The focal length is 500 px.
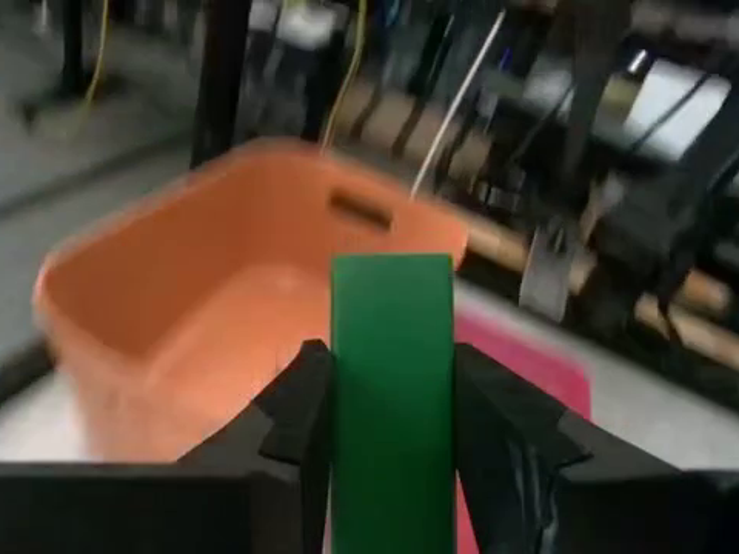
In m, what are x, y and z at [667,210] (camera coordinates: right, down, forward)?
(0.262, -0.059, 0.461)

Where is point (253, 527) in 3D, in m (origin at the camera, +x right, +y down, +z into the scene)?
(-0.010, 0.022, 0.043)

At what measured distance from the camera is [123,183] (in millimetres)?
2076

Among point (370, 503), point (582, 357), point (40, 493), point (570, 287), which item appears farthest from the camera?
point (570, 287)

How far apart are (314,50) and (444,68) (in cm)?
202.4

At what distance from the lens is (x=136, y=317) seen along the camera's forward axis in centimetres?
30.9

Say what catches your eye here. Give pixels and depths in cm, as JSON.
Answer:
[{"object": "green block", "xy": [393, 354], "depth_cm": 9.5}]

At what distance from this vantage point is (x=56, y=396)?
0.987 feet

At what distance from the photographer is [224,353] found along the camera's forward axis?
0.37 meters

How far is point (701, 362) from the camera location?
0.54 m

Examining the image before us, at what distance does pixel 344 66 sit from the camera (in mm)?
2019

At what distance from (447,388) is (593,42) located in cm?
21.0

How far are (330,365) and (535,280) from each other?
1.707 ft

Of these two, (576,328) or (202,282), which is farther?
(576,328)

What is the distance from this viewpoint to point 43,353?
1.034 ft

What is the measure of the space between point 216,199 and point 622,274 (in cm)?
39.4

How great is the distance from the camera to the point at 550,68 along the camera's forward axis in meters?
0.88

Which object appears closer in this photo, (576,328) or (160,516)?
(160,516)
